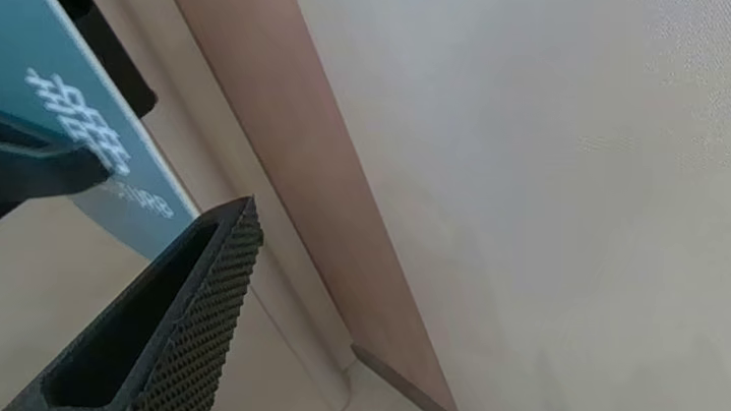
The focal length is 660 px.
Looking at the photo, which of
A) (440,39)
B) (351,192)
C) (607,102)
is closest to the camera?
(607,102)

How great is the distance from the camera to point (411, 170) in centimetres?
48.1

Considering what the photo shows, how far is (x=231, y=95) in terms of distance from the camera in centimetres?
75.3

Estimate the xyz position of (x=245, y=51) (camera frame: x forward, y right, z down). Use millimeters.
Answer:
(638, -108, -141)

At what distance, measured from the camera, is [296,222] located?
2.853 feet

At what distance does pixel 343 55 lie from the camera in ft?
1.477

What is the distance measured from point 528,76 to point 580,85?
3.2 centimetres

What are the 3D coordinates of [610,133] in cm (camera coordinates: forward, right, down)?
(30.1, 11.6, -3.4)

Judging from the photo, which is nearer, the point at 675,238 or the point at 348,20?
the point at 675,238

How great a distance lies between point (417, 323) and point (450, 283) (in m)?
0.221

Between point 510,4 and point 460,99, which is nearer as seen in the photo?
point 510,4

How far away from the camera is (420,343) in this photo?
2.646 feet

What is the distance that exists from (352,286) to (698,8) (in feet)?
2.215

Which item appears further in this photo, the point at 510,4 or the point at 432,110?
the point at 432,110

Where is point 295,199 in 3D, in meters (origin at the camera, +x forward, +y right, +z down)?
(0.819, -0.082, -0.006)

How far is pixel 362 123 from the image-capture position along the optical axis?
493mm

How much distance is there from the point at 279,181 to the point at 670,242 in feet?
1.858

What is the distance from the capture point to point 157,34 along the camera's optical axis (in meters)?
0.742

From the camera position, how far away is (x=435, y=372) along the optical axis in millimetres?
838

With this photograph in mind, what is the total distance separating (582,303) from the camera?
1.366 ft

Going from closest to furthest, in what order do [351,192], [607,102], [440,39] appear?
[607,102]
[440,39]
[351,192]

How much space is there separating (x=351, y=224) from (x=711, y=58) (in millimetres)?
512

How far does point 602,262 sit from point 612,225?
38 mm
